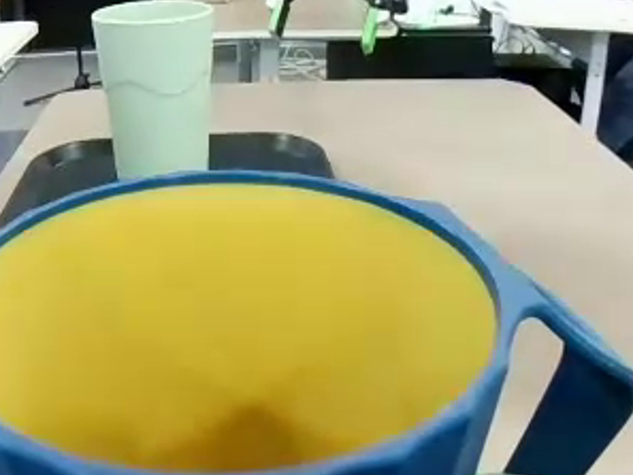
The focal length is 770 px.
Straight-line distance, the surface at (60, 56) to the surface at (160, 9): 158.0 inches.
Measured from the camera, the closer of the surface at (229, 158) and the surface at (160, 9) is the surface at (160, 9).
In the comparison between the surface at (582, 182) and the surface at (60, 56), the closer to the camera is the surface at (582, 182).
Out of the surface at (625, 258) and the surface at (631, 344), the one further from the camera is the surface at (625, 258).
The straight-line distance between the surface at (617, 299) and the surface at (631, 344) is 2.1 inches.
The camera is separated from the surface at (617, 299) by 19.4 inches.
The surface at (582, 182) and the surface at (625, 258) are 5.6 inches apart.
